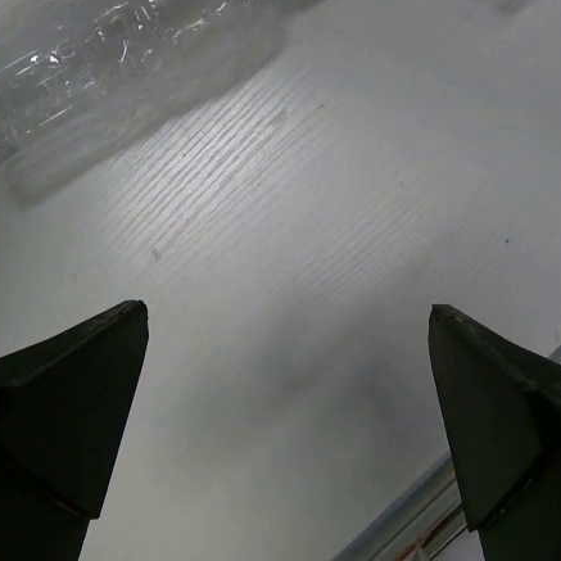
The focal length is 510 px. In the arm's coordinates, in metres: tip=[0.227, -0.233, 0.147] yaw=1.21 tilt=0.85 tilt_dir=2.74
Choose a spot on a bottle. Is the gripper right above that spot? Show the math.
Bottle: pixel (154, 27)
Spot straight below the gripper: (283, 278)
Offset right in the picture ~ -0.071 m
Offset up in the picture ~ 0.137 m
Picture right, in the arm's axes = (cos(yaw), sin(yaw)) = (cos(1.21), sin(1.21)) = (0.353, 0.936)
Picture up, in the arm's axes = (-sin(yaw), cos(yaw)) = (-0.936, 0.353)
Move = offset right * picture right + offset up * picture up = -0.071 * (0.353, 0.936) + 0.137 * (-0.936, 0.353) = (-0.153, -0.018) m
Target = tip + move = (0.227, -0.233) + (-0.153, -0.018) = (0.074, -0.251) m
Distance to move = sqrt((-0.153)**2 + (-0.018)**2) = 0.154 m
Lined up (within 0.02 m)? 0.154 >= 0.02, so no
